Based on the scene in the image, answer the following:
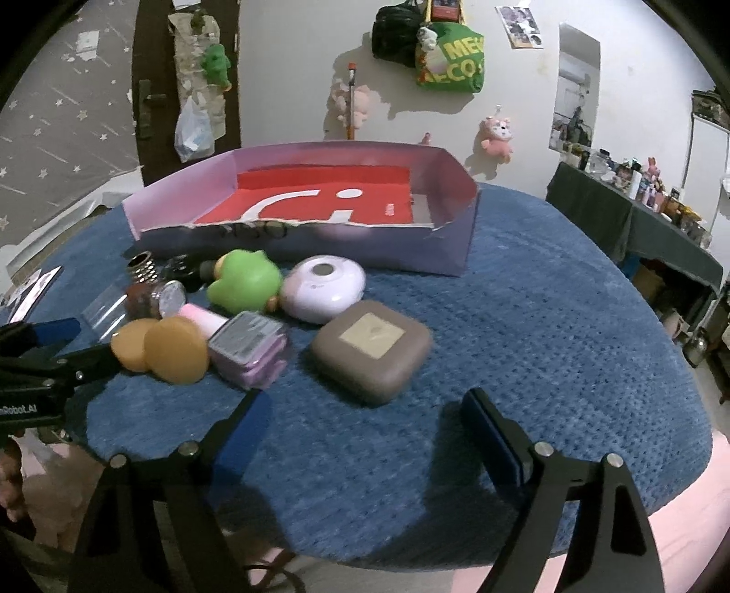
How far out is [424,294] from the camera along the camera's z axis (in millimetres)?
185

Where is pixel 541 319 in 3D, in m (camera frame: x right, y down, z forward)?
(0.125, 0.002, 0.171)

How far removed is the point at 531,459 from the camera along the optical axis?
0.064m

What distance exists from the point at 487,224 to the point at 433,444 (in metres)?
0.288

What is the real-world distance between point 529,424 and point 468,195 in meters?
0.157

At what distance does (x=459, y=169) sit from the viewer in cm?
22.0

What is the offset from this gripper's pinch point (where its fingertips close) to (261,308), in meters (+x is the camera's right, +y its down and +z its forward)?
(-0.061, -0.042, 0.025)

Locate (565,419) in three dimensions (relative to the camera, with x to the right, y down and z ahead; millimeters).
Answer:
(104, 53, 111)

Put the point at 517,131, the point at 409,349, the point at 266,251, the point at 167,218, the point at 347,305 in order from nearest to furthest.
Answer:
the point at 409,349 < the point at 347,305 < the point at 266,251 < the point at 167,218 < the point at 517,131

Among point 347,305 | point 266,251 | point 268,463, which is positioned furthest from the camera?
point 266,251

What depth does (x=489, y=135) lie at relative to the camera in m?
1.077

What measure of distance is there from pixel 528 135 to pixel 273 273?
161.3cm

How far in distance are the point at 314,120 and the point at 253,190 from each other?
1218 mm

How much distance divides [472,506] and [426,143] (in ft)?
4.918

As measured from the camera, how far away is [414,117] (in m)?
1.143

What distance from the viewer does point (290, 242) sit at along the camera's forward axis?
0.618ft

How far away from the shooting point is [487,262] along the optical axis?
227mm

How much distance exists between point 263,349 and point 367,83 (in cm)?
150.8

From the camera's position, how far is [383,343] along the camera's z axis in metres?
0.125

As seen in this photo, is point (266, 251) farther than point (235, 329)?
Yes

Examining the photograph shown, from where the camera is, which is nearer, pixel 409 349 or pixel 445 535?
pixel 445 535

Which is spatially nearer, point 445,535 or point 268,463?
point 445,535

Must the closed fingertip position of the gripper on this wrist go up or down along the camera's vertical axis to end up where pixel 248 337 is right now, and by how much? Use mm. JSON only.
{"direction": "up", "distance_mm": 27}

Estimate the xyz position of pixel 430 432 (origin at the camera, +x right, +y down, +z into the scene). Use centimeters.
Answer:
(2.8, 5.0, 11.1)

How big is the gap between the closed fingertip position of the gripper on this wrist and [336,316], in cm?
4.1

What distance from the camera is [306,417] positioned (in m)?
0.114

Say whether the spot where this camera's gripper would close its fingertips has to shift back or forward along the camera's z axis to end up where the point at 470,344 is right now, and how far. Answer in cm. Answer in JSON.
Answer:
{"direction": "forward", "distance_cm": 2.2}
